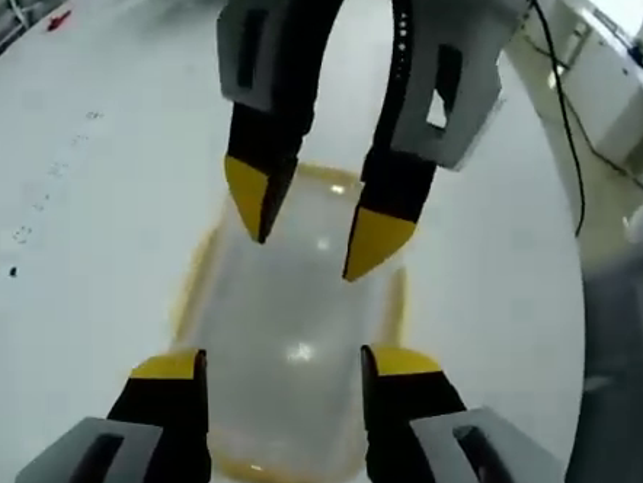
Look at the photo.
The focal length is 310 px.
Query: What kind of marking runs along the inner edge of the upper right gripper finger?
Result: A row of small white dots
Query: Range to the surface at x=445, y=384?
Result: Its depth is about 8.1 cm.
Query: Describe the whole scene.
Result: A translucent rectangular container with a yellowish rim sits on a white table with a curved edge. Two pairs of black and grey gripper fingers with yellow tips reach in from the top and bottom of the view. Beyond the table on the right, a dark cable hangs down near a pale floor and white objects.
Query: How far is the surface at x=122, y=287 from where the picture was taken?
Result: The depth is 20.5 cm.
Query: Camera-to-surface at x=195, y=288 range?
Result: Around 21.5 cm.
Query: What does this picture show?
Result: Black and grey grippers with yellow tips are positioned over a translucent, yellow-rimmed container on a white table.
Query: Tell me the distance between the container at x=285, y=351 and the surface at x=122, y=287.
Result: Just about 13.5 cm.
